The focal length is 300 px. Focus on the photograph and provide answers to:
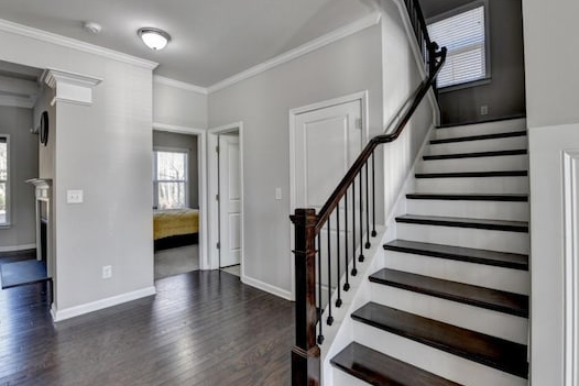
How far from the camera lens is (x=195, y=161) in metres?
8.45

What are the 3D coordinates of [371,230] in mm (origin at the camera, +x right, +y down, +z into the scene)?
(676, 305, 2503)

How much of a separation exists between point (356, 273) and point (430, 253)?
0.52 metres

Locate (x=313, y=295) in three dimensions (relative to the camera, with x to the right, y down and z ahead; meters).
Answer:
(0.14, 0.59, 1.78)

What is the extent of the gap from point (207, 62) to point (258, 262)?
8.03 feet

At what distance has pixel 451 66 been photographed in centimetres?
429

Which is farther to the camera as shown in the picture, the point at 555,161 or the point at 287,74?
the point at 287,74

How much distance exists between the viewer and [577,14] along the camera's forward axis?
105 cm

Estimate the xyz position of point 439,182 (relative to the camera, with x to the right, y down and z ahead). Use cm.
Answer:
(134, -10, 269)

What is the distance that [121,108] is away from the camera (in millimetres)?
3287

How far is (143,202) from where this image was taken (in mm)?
3491

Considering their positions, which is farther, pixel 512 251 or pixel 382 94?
pixel 382 94

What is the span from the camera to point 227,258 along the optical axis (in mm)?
4582

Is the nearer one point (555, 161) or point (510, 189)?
point (555, 161)

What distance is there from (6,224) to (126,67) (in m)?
4.57

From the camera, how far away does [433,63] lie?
3.68 m

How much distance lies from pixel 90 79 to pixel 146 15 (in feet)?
3.14

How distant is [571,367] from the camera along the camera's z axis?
109 cm

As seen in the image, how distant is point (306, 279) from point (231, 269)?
2939 millimetres

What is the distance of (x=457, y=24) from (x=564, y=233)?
428cm

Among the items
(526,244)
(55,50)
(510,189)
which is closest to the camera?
(526,244)

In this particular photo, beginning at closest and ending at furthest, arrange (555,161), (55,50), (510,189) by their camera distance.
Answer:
1. (555,161)
2. (510,189)
3. (55,50)

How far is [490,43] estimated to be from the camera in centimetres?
395
